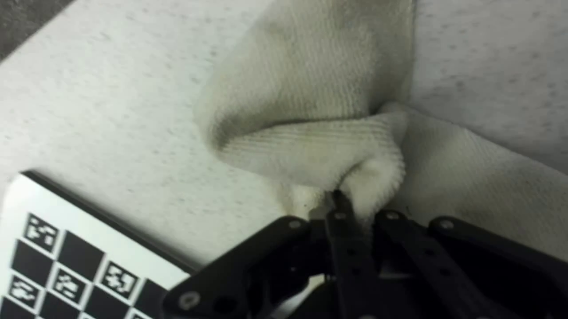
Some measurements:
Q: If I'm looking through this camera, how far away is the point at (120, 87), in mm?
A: 177 millimetres
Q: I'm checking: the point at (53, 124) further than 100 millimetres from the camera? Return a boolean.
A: True
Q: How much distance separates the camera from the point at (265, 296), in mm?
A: 105 millimetres
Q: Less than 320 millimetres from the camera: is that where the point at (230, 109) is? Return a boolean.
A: True
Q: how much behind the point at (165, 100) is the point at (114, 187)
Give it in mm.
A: 26 millimetres
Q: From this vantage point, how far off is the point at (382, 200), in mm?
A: 133 millimetres
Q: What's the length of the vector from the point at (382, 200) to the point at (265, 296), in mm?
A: 61 millimetres
